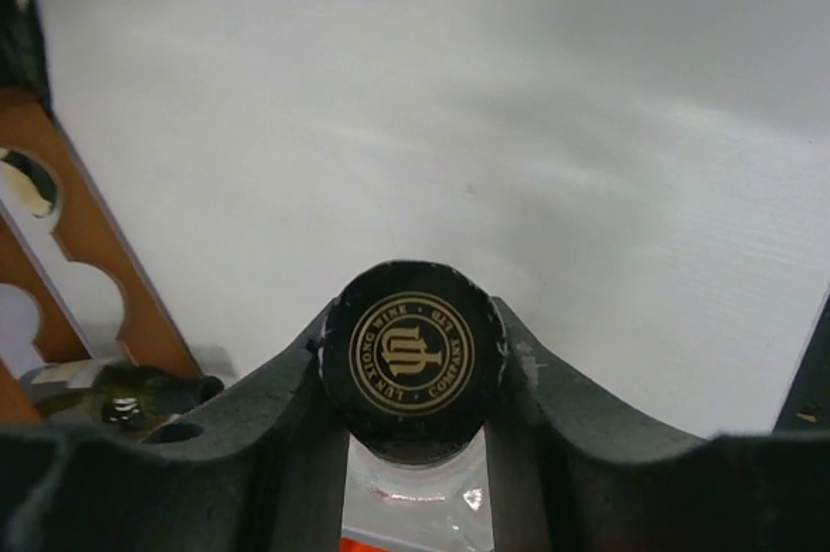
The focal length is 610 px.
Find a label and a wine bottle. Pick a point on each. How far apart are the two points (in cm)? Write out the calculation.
Label: pixel (410, 338), depth ~ 9.7 cm
Wine bottle: pixel (126, 397), depth ~ 49.8 cm
Gap in the image plane ~ 27.0 cm
Depth gap = 49.8 - 9.7 = 40.1 cm
Total distance = sqrt(gap in the image plane**2 + depth gap**2) = sqrt(27.0**2 + 40.1**2) = 48.3 cm
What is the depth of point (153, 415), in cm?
49.2
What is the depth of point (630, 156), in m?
0.229
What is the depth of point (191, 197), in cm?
40.8
